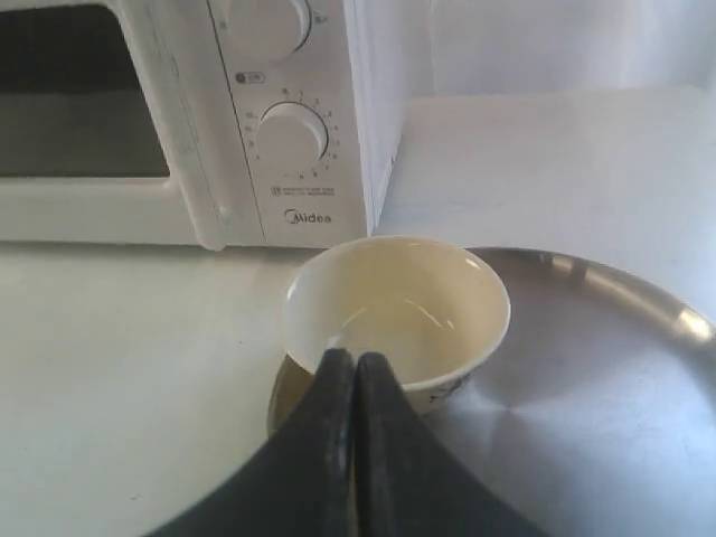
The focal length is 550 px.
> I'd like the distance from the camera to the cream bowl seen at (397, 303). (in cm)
36.7 cm.
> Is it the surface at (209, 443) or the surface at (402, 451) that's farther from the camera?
The surface at (209, 443).
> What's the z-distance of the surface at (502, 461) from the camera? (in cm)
27.7 cm.
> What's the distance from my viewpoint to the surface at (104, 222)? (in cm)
45.1 cm.
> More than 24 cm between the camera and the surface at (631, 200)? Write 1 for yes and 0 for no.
1
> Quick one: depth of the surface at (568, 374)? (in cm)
31.9 cm.
